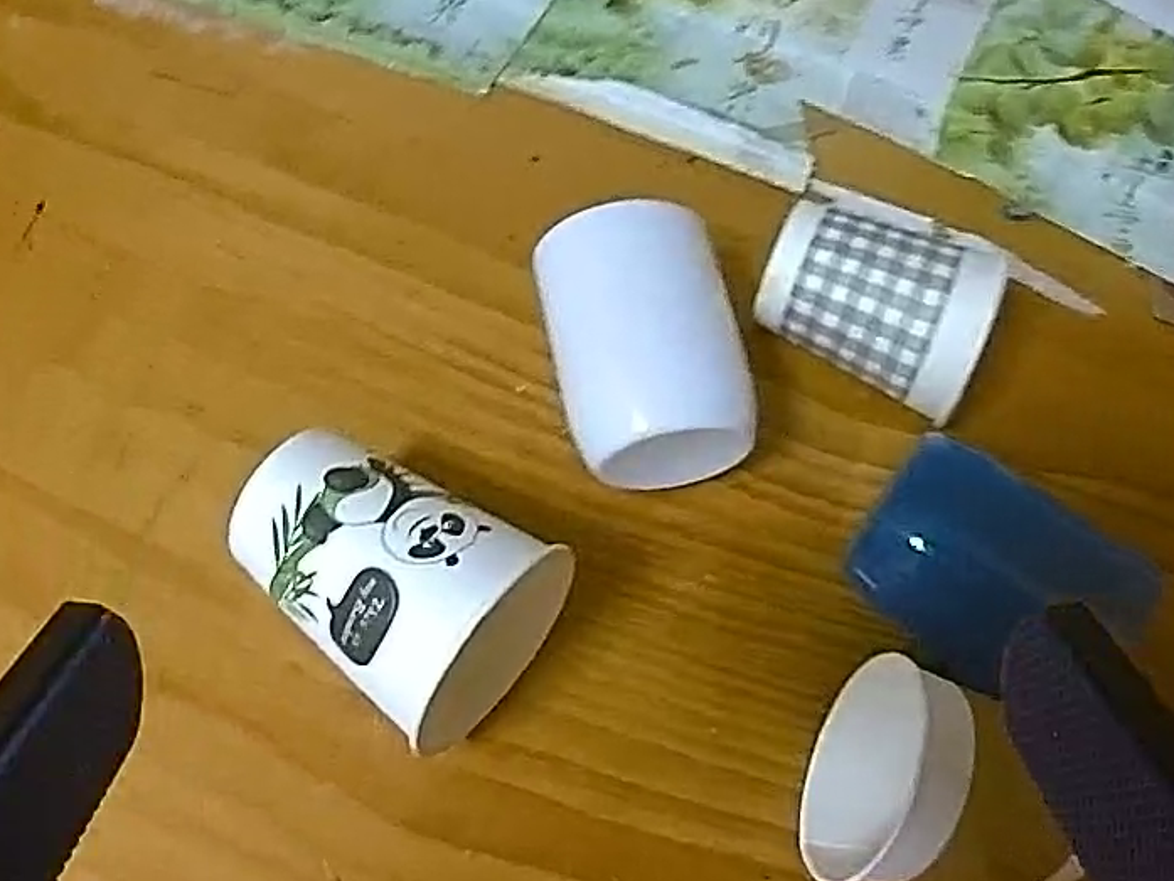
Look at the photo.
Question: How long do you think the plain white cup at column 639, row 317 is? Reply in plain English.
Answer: Measured along its longest side, the plain white cup at column 639, row 317 is about 10.0 cm.

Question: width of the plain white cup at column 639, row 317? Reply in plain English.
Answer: A grasp on the plain white cup at column 639, row 317 requires a jaw opening of about 6.2 cm.

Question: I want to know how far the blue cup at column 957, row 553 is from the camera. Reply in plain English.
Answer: The depth of the blue cup at column 957, row 553 is 30.4 cm.

